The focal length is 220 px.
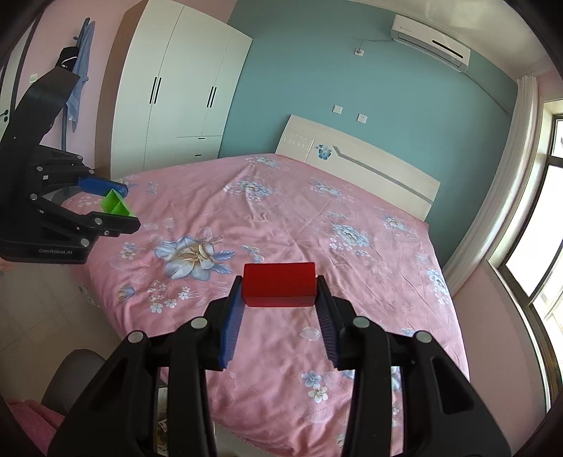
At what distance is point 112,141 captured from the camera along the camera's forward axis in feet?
4.529

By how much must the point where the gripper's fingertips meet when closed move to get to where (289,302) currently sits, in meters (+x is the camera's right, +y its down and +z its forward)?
(0.004, 0.001, -0.019)

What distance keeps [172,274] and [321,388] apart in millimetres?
472

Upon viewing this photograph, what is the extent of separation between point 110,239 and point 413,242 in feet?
5.626

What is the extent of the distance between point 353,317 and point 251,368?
409 mm

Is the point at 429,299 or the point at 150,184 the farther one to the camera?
the point at 150,184

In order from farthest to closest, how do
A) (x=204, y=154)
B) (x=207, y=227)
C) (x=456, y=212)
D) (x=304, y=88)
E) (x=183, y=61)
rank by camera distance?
(x=204, y=154)
(x=304, y=88)
(x=456, y=212)
(x=183, y=61)
(x=207, y=227)

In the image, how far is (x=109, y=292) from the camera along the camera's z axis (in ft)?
1.350

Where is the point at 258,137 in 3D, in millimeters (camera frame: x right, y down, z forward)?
(-260, -1165, 2519)

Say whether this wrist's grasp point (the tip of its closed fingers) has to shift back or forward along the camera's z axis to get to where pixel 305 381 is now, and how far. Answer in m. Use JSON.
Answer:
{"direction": "forward", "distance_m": 0.254}

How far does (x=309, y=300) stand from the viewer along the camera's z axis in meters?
0.107

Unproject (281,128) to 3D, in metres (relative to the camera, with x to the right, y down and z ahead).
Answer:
(0.028, -1.203, 2.351)

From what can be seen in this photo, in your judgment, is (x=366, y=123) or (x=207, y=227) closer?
(x=207, y=227)

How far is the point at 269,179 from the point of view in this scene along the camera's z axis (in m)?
1.506

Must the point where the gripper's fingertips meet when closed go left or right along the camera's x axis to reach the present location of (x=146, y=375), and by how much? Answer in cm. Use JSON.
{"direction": "left", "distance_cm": 4.4}

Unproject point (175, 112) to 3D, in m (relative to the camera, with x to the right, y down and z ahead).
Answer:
(-1.092, -1.245, 1.844)

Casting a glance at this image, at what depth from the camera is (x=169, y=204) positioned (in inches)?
32.44

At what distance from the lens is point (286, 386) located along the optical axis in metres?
0.367

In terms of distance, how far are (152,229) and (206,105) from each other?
2147 millimetres

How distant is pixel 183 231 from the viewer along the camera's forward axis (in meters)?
0.712

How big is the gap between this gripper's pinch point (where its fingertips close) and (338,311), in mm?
52

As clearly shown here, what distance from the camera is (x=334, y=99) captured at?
1970 mm

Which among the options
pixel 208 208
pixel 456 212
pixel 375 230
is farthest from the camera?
pixel 456 212

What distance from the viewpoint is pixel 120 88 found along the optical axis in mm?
1136

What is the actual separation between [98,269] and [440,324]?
3.987 feet

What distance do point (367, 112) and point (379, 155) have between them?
0.479 meters

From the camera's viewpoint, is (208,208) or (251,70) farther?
(251,70)
